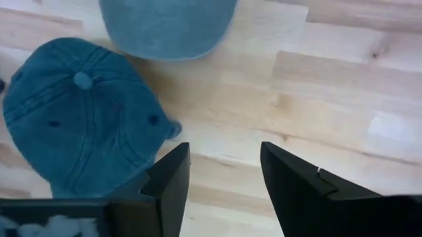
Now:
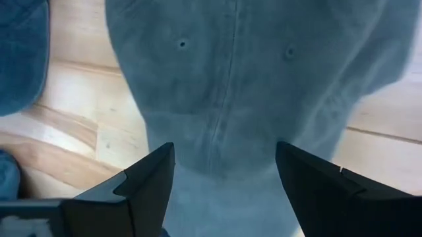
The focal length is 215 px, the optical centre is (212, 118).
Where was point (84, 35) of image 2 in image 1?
out of view
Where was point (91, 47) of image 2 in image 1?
out of view
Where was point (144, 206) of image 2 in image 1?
on the gripper
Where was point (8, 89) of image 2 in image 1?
out of view
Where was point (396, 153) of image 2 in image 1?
out of view
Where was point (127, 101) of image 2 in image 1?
out of view
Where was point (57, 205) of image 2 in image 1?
on the gripper
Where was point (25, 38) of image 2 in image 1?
out of view
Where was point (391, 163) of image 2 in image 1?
out of view
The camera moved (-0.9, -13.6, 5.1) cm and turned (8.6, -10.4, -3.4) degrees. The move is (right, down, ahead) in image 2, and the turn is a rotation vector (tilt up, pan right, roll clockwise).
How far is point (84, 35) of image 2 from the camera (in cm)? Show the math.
Match in image 1: out of view, so can't triangulate
Depth ≈ 21.7 cm
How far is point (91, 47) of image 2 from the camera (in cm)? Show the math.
Match in image 1: out of view, so can't triangulate
Depth ≈ 21.7 cm
